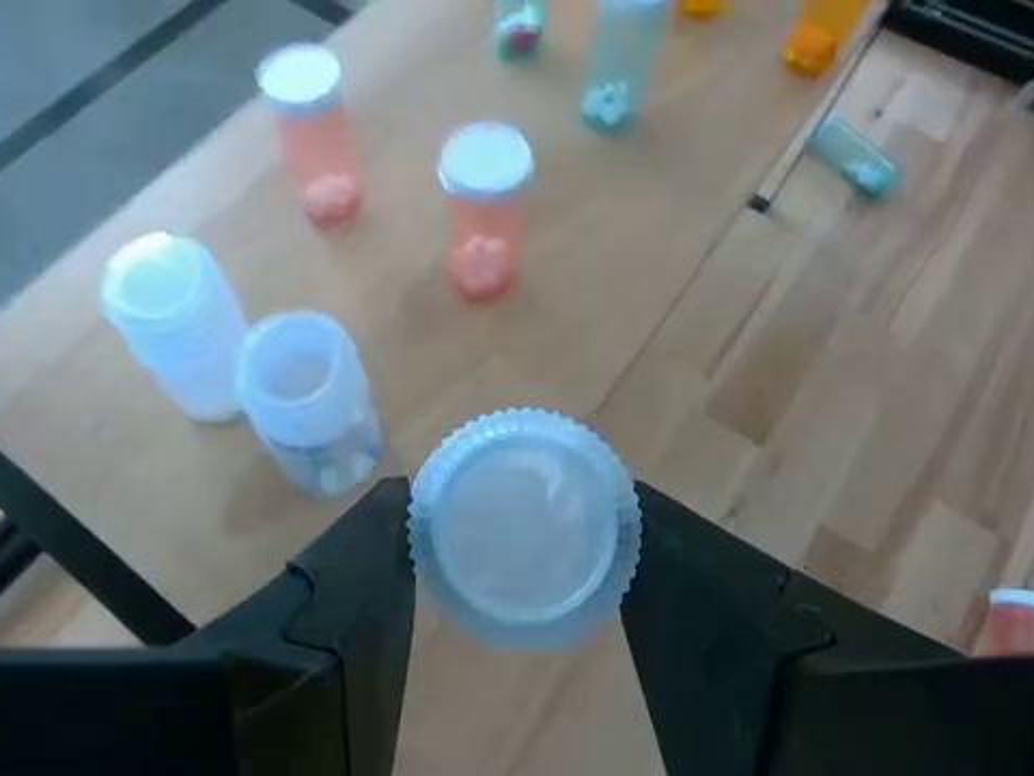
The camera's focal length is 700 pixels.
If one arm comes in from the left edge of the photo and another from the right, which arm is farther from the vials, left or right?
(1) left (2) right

(2)

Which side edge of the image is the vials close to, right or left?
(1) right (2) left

(2)

